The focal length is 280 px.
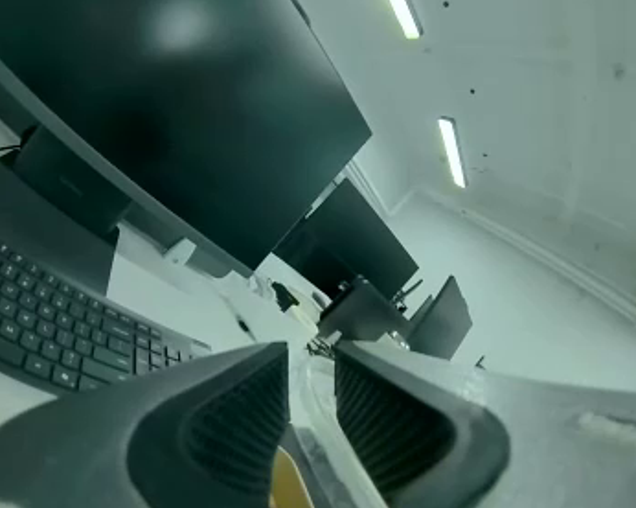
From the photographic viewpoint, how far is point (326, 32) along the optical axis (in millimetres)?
2428

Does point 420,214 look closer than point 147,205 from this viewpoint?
No

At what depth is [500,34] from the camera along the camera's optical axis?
170.3 centimetres

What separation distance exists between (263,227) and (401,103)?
3659 millimetres

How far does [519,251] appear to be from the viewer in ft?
10.791

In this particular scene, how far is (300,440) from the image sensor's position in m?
0.400

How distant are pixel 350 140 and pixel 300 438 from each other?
1.548 feet

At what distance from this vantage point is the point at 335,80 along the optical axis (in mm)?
346

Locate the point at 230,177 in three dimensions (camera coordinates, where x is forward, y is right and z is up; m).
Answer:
(0.331, -0.111, 0.095)

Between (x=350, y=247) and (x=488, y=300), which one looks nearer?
(x=350, y=247)

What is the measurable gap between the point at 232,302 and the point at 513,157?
3523 mm

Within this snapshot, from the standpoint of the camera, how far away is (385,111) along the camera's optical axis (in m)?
3.304

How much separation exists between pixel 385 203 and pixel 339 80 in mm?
3954

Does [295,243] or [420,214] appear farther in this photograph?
[420,214]

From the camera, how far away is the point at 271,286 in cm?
77.7

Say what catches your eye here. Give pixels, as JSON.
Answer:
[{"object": "tan container", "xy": [293, 503]}]

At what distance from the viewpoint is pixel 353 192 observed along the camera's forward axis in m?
0.939

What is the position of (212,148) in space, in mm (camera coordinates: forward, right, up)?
(299, -127, 123)
